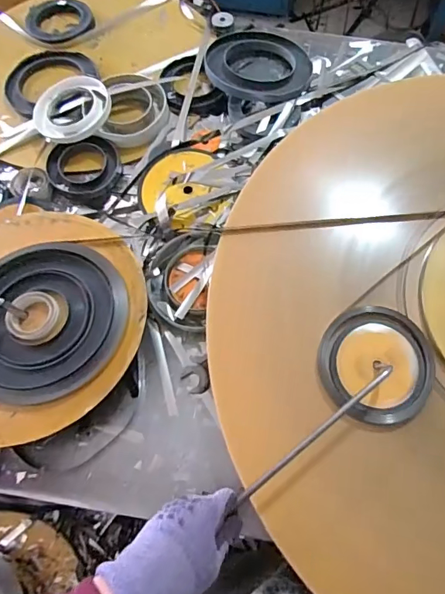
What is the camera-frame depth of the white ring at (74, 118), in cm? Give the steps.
Edges: (33, 109), (111, 109)
True span across the line of sight ≈ 12.5 cm
Span in pixels = 111 − 33 = 78 px
Focal length ≈ 430 px
Distance = focal length × true span / span in pixels = 430 × 12.5 / 78 = 68.9 cm
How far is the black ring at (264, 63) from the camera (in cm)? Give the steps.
Edges: (204, 59), (311, 75)
True span across the line of sight ≈ 19.3 cm
Span in pixels = √((311 − 204)² + (75 − 59)²) = 108 px
Distance = focal length × true span / span in pixels = 430 × 19.3 / 108 = 76.8 cm
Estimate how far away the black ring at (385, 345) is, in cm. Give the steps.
Edges: (375, 306), (375, 426)
True span across the line of sight ≈ 14.5 cm
Span in pixels = 426 − 306 = 120 px
Distance = focal length × true span / span in pixels = 430 × 14.5 / 120 = 52.0 cm
